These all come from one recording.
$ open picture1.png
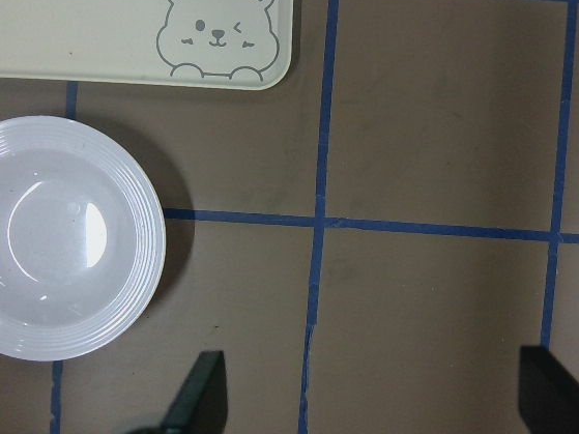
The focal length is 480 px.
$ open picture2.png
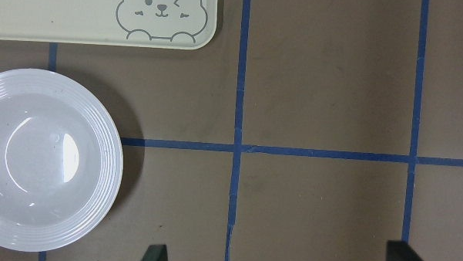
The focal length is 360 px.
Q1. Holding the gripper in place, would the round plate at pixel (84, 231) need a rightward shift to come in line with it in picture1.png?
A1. Yes

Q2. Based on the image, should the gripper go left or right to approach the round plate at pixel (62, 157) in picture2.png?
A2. Left

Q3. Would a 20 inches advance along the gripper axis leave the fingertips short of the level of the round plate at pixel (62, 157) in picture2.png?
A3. No

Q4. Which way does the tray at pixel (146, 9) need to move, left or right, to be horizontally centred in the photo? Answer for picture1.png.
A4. Right

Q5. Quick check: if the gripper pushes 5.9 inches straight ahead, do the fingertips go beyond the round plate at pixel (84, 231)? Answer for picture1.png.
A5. No

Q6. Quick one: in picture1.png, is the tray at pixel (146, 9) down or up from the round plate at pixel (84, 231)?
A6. Up

